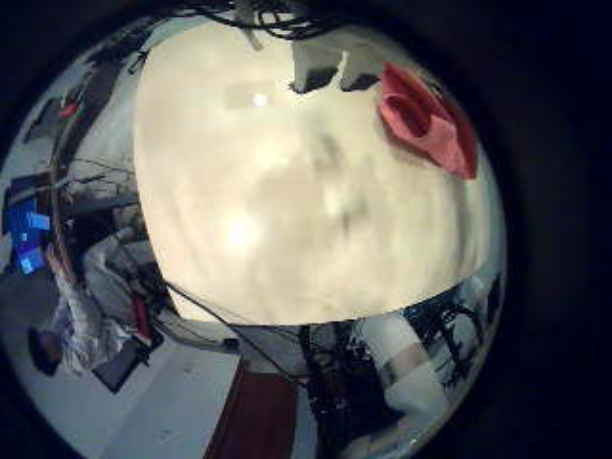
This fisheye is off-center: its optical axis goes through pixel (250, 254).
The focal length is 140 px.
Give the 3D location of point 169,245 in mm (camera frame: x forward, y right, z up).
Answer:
(221, -137, 15)

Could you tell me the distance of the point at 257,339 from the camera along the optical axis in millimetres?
493

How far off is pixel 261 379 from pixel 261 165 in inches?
63.68

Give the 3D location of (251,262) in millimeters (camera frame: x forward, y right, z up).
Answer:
(200, 2, -12)

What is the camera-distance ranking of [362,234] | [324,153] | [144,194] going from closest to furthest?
[324,153], [362,234], [144,194]

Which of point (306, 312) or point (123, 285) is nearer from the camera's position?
point (306, 312)

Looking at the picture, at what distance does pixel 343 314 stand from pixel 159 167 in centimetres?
37.6

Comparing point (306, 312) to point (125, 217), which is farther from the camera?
point (125, 217)

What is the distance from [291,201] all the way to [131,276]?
1.565 metres

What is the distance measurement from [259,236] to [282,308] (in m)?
0.123

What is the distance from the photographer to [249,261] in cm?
19.9

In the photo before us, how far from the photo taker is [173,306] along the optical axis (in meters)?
1.319

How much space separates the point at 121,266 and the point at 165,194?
801 millimetres

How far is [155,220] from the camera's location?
0.210m

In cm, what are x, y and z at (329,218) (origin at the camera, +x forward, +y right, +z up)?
(15.6, 9.6, 4.3)

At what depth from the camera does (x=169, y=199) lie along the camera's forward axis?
0.629 ft

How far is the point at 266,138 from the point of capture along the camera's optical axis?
5.44 inches

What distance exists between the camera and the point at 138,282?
1200 millimetres

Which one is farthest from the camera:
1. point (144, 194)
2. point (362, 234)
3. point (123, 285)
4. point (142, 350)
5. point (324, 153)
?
point (142, 350)

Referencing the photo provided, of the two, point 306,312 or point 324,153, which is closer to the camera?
point 324,153

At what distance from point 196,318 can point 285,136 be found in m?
0.340

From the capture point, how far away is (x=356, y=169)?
0.127 metres

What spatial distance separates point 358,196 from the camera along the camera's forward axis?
13.8cm
